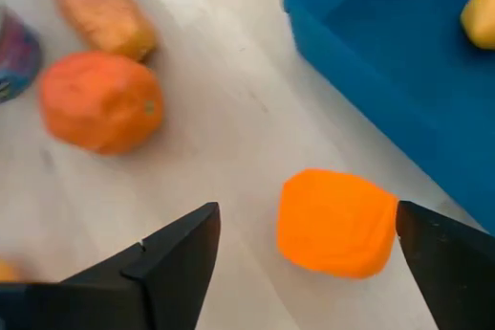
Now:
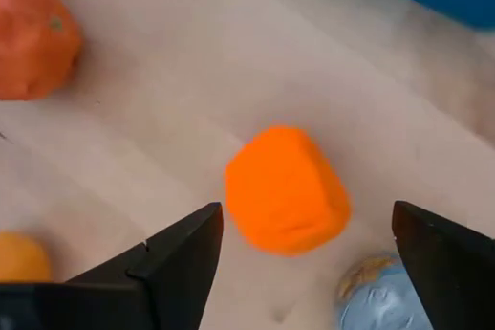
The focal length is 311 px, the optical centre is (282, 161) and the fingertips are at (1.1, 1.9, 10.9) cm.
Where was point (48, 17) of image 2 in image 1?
[146, 103]
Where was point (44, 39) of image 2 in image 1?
[135, 118]
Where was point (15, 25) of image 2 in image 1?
[120, 102]
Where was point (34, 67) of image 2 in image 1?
[115, 134]
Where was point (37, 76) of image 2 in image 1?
[114, 142]
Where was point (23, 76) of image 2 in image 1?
[104, 138]
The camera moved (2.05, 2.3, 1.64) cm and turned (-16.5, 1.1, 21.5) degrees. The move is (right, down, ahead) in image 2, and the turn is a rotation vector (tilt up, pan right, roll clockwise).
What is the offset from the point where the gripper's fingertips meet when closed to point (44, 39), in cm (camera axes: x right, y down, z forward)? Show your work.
Match in image 1: (135, 118)
Lens distortion: small
Corrected for the turn = (135, 118) rotated by (16.5, -1.1, -21.5) degrees = (96, 86)
Disparity in x = 96 - 44 = 52 px
Pixels from centre = 96 - 282 = -186 px
Depth = (focal length × move right - pixels from centre × move ahead) / disparity = (311 × 2.05 - (-186) × 1.64) / 52 = (637.55 - (-305.04)) / 52 = 942.59 / 52 = 18.1 cm
Right of the camera = (x - centre x) × depth / focal length = (44 - 282) × 18.1 / 311 = -13.9 cm
Down from the camera = (y - centre y) × depth / focal length = (39 - 161) × 18.1 / 311 = -7.1 cm
From the fingertips = (right, down, depth) - fingertips = (-13.9, -7.1, 18.1) - (1.1, 1.9, 10.9) = (-15.0, -9.0, 7.2) cm
Between the fingers? no
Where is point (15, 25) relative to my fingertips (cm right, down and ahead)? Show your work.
Match in image 1: (120, 102)
Lens distortion: small
Corrected for the turn = (120, 102) rotated by (16.5, -1.1, -21.5) degrees = (72, 76)
Disparity in x = 72 - 15 = 57 px
Pixels from centre = 72 - 282 = -210 px
Depth = (focal length × move right - pixels from centre × move ahead) / disparity = (311 × 2.05 - (-210) × 1.64) / 57 = (637.55 - (-344.4)) / 57 = 981.95 / 57 = 17.2 cm
Right of the camera ≈ -14.9 cm
Down from the camera ≈ -7.6 cm
From the fingertips = (right, down, depth) - fingertips = (-14.9, -7.6, 17.2) - (1.1, 1.9, 10.9) = (-16.0, -9.5, 6.3) cm
Between the fingers? no
